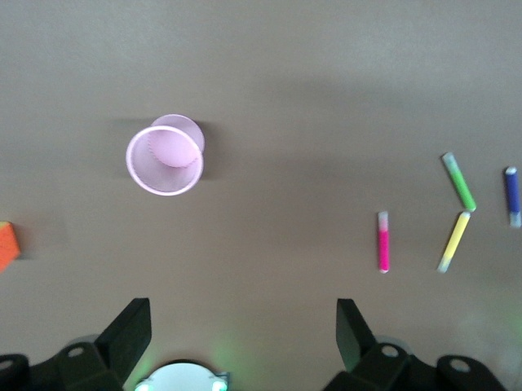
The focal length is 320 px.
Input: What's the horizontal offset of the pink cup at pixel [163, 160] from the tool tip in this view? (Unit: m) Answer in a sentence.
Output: The left/right displacement of the pink cup at pixel [163, 160] relative to the tool tip is 0.141 metres to the left.
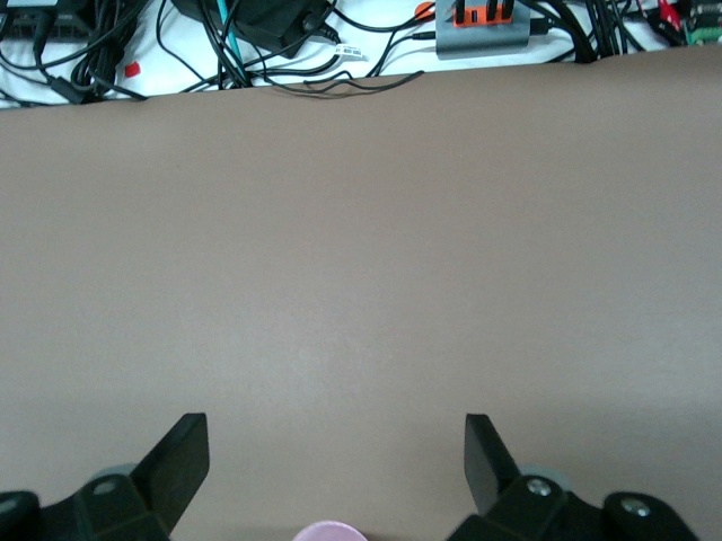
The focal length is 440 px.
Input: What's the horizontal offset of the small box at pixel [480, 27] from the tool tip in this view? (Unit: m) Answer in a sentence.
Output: The left/right displacement of the small box at pixel [480, 27] relative to the tool tip is 0.126 metres to the right.
